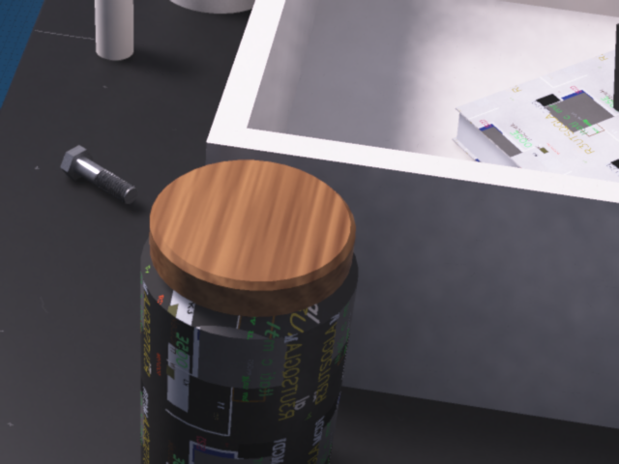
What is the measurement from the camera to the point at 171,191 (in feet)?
1.28

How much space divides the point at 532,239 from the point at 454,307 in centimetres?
4.8

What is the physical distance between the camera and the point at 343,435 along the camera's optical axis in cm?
49.5

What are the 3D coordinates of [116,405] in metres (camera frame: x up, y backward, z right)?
(-0.074, -0.496, -0.082)

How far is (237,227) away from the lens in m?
0.38

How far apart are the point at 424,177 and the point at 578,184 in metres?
0.06

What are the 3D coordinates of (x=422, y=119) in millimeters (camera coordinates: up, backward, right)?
(66, -686, 66)

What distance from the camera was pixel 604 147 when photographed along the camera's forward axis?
2.059 feet

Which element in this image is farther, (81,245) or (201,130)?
(201,130)

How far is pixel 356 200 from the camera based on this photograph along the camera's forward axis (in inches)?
17.83

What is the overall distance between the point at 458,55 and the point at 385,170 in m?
0.33

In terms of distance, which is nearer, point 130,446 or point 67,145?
point 130,446

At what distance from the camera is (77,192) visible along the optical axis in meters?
0.61

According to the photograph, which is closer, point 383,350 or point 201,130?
point 383,350

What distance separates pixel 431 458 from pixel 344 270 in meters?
0.14

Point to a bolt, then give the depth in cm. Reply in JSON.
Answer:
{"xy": [96, 174], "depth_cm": 60.2}

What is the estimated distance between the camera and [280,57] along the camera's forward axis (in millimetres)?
556

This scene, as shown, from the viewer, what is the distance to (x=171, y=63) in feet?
2.35
